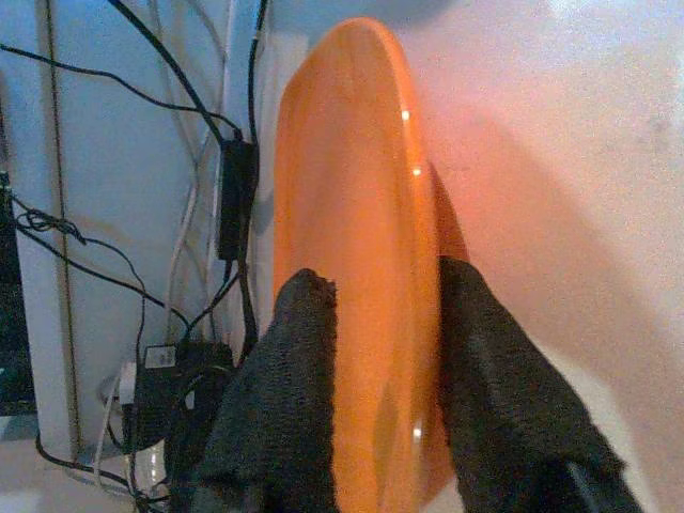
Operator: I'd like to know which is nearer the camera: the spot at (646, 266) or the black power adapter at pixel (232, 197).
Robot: The spot at (646, 266)
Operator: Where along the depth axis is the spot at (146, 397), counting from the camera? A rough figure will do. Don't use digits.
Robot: Fifty centimetres
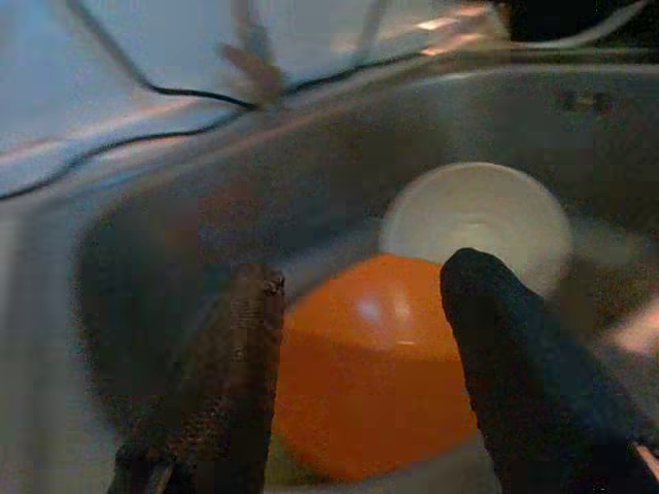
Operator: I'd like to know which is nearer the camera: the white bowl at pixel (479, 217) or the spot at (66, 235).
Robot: The spot at (66, 235)
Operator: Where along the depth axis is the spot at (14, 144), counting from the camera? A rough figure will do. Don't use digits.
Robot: Thirty-nine centimetres
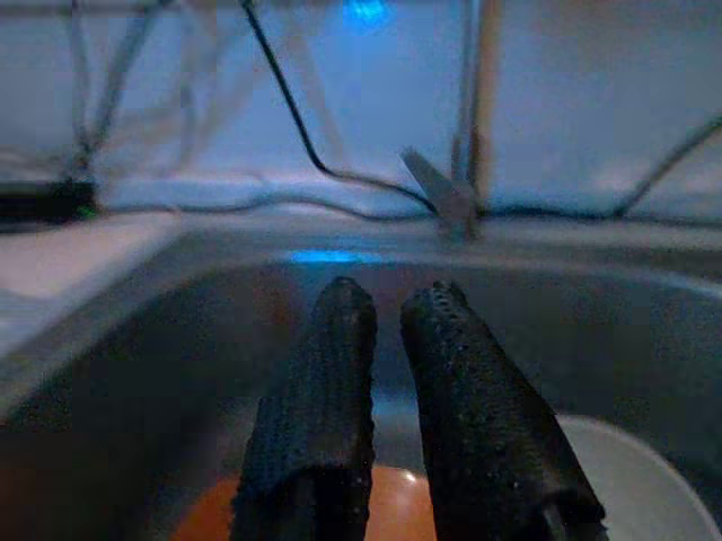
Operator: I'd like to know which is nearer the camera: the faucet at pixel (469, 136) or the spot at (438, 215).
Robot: The faucet at pixel (469, 136)
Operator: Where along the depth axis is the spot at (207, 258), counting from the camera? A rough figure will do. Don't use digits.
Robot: Forty centimetres
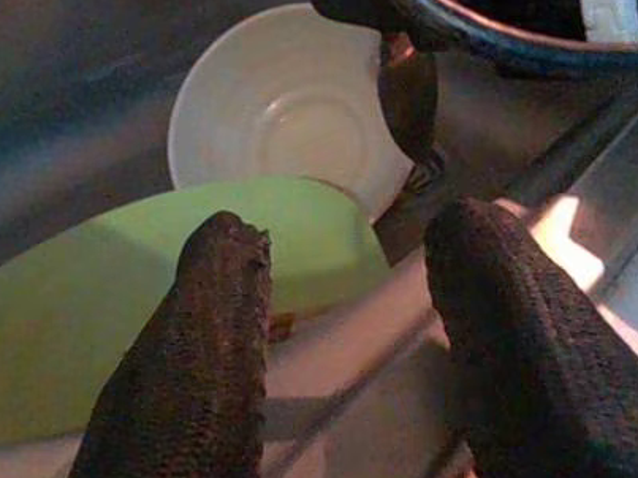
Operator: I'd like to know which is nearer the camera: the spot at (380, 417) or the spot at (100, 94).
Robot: The spot at (380, 417)
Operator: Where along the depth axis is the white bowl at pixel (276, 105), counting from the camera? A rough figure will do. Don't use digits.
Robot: Forty-four centimetres
